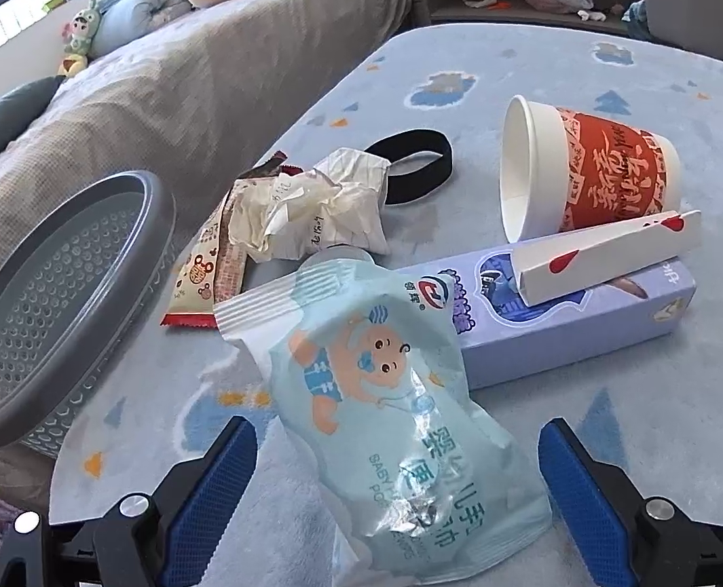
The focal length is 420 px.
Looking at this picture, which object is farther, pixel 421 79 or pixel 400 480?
pixel 421 79

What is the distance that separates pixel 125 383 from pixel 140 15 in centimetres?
167.3

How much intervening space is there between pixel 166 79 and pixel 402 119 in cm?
54.1

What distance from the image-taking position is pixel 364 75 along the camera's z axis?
392mm

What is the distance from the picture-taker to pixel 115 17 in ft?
3.950

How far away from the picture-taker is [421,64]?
1.264 ft

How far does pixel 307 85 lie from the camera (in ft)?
3.090

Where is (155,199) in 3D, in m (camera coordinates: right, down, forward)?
(-0.145, -0.067, 0.262)

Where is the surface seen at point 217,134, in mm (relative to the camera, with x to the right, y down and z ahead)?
(-284, -309, 739)

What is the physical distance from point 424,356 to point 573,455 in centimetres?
5.0

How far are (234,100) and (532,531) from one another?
857 mm

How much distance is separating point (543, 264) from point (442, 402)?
58 millimetres

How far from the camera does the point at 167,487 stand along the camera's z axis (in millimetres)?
81

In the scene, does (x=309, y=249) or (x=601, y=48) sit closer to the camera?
(x=309, y=249)

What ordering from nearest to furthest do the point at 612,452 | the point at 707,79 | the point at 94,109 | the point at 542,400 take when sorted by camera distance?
1. the point at 612,452
2. the point at 542,400
3. the point at 707,79
4. the point at 94,109

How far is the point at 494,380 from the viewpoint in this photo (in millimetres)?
150

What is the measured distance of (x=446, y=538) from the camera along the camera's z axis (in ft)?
0.324

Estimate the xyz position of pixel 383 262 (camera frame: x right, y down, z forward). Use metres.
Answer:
(0.011, -0.016, 0.211)

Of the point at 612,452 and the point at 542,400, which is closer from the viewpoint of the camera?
the point at 612,452

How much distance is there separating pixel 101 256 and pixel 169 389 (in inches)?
11.19

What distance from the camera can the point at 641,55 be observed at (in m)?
0.343

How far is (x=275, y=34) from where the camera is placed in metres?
0.803

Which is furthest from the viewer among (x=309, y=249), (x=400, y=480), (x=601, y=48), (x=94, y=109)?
(x=94, y=109)
